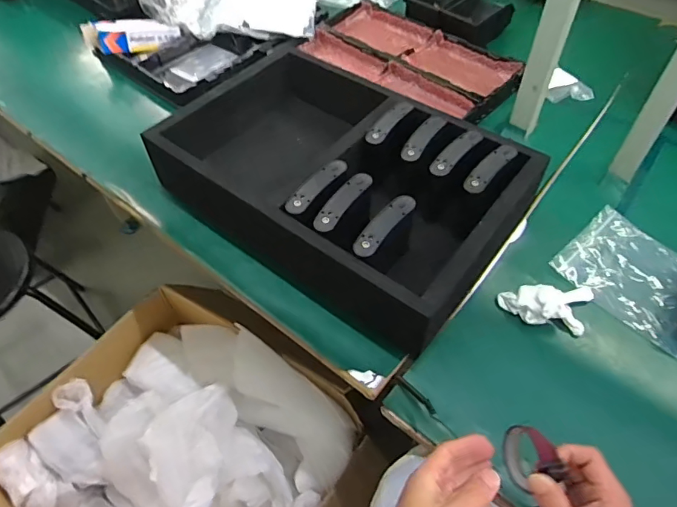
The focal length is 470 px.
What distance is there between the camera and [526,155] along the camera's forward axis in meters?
0.737

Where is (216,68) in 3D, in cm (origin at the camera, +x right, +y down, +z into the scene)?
(-29.0, -44.1, 112.2)

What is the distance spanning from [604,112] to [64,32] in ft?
4.815

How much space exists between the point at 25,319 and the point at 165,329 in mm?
742

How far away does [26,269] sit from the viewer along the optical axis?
121.4 centimetres

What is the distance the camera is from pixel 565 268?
0.708 meters

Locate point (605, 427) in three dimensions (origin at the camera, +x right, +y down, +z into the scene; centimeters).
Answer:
(35.5, 23.1, 62.8)

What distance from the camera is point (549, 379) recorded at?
66.8cm

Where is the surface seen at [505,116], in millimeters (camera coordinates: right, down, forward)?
(334, -274, 941)

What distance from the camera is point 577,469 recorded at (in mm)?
423

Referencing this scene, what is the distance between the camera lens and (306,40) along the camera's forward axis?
3.878ft

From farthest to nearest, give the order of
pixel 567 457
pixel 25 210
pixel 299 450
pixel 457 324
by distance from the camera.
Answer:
pixel 25 210, pixel 299 450, pixel 457 324, pixel 567 457

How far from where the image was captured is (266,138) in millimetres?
953

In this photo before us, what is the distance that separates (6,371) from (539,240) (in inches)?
62.37

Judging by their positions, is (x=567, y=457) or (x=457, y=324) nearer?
(x=567, y=457)

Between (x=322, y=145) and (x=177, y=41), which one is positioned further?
(x=177, y=41)

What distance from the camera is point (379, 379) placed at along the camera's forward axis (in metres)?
0.639

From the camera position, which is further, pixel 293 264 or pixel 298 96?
pixel 298 96

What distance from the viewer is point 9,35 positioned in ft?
4.575

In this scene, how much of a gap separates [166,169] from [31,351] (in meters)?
1.061

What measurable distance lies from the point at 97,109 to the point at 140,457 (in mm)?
897

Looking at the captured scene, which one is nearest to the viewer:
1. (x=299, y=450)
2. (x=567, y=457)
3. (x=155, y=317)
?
(x=567, y=457)

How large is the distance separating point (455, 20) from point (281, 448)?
3.638 ft
